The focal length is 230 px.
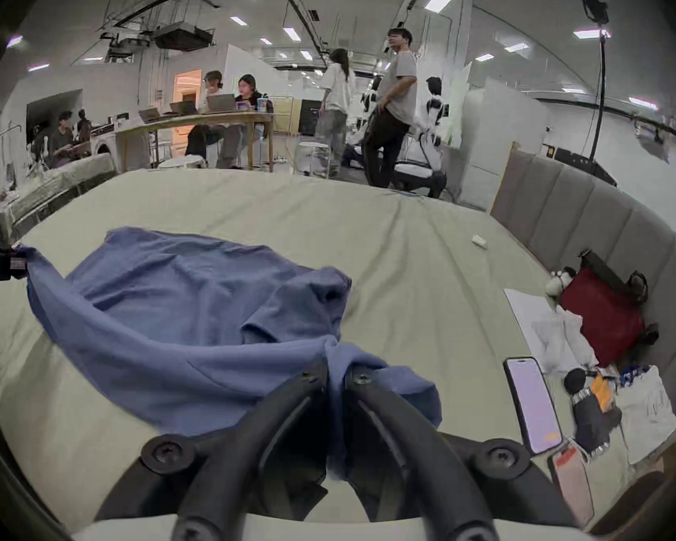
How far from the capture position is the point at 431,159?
2.48 metres

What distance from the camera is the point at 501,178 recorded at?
0.82 m

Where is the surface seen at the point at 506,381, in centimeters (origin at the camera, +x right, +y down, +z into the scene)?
(24.4, 16.4, 24.9)

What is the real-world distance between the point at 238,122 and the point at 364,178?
195.2 centimetres

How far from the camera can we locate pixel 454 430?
198 mm

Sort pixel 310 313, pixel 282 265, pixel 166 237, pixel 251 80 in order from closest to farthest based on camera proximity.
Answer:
pixel 310 313 < pixel 282 265 < pixel 166 237 < pixel 251 80

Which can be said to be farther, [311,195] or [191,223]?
[311,195]

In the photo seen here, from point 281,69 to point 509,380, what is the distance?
9.31m

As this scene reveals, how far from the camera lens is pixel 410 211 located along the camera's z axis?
727mm

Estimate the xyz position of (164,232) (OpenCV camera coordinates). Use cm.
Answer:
(-38.8, -8.1, 41.1)

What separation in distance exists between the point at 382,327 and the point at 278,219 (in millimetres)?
374

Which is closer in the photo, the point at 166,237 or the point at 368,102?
the point at 166,237

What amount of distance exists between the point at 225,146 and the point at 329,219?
2140mm

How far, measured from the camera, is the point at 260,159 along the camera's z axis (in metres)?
2.48

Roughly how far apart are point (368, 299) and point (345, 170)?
10.843ft

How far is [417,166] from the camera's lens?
2.59m

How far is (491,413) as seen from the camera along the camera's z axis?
21.1cm

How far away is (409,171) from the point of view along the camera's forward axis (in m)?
2.50

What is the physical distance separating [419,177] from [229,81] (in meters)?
6.42

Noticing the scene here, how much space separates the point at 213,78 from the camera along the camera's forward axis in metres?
1.62

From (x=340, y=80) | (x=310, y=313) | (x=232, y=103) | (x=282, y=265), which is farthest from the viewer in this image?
(x=340, y=80)

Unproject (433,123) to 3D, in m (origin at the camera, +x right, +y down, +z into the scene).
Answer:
(1.103, -1.683, 2.121)

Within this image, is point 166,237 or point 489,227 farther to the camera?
point 489,227
